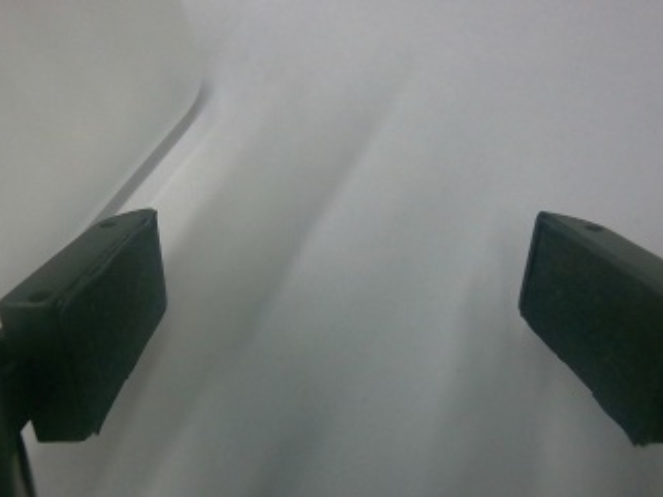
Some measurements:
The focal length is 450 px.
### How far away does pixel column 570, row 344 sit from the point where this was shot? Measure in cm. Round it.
8

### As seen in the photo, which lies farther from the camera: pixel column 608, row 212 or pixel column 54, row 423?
pixel column 608, row 212

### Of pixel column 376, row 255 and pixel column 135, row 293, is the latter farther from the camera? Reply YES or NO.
NO

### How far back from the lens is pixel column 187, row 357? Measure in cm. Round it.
11

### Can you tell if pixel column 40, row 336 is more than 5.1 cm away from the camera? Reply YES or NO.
YES

